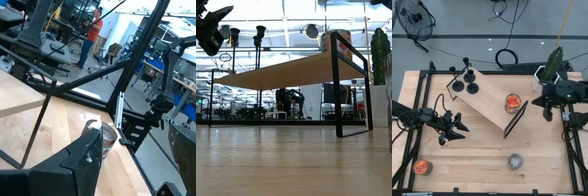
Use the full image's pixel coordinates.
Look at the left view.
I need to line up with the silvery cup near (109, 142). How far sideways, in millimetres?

30 millimetres left.

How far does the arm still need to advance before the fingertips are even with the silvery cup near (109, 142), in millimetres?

About 221 millimetres.

